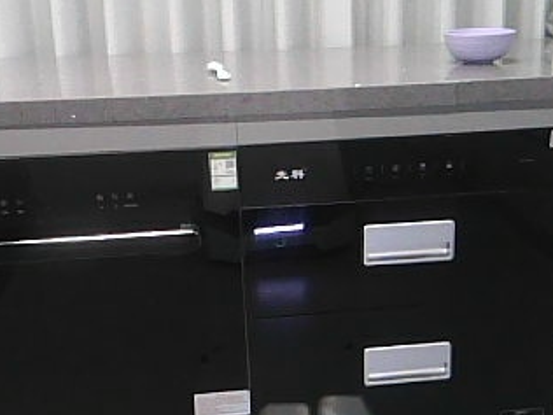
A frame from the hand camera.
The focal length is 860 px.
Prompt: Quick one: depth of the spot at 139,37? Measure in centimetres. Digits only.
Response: 200.9

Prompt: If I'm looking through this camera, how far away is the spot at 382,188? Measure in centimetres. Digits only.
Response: 146.7

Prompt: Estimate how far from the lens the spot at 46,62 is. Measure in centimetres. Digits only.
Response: 182.7

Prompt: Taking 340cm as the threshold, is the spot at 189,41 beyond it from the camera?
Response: No.

